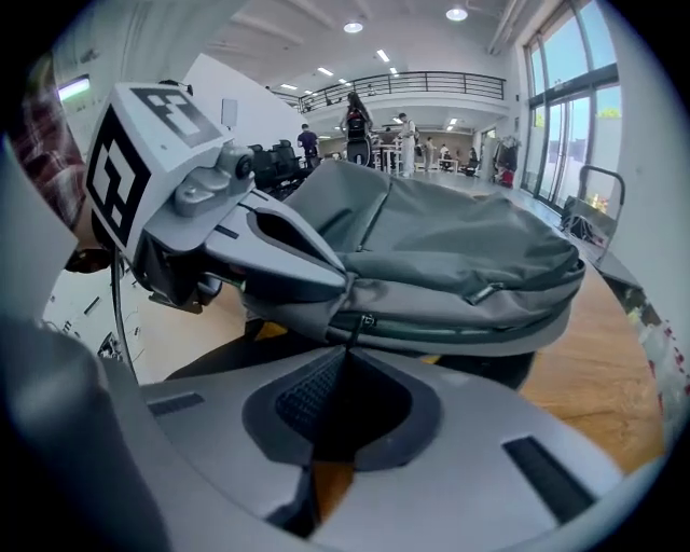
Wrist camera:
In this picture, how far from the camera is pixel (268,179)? Around 266 centimeters.
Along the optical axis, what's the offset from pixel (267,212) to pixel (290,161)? Around 266 centimeters.
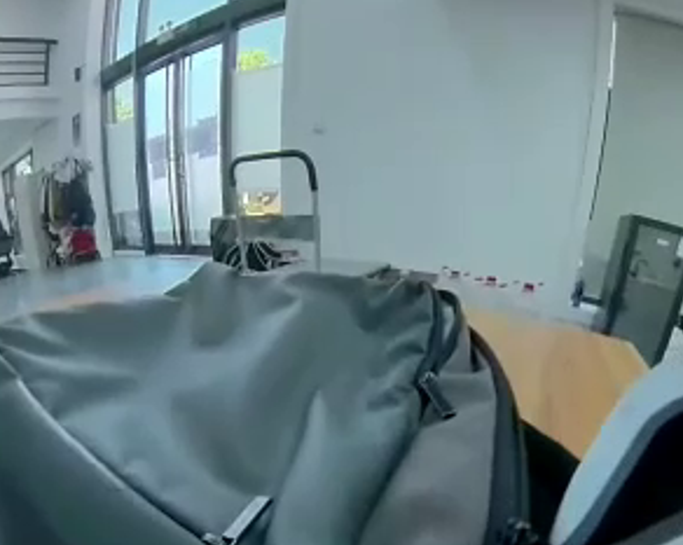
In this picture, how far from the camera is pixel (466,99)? Around 237 centimeters.
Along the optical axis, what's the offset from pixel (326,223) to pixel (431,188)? Around -46 centimeters.
